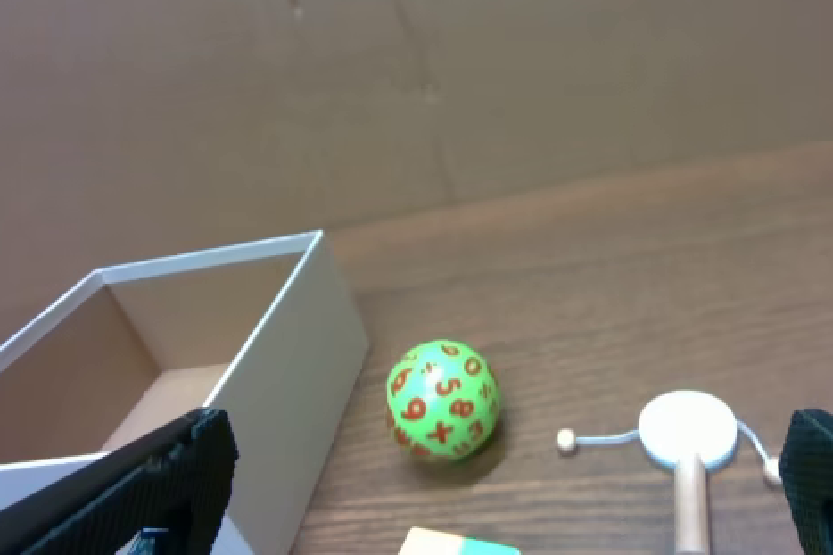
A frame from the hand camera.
Question: How far in the gripper's pointing direction does the little rattle drum lie beyond the fingertips? I need it in centimeters.
Answer: 16.3 cm

Question: What is the distance that the fingertips are from the green numbered ball? I need it in centimeters.
Answer: 21.4 cm

Question: In this picture, the little rattle drum is left of the gripper or right?
Answer: right

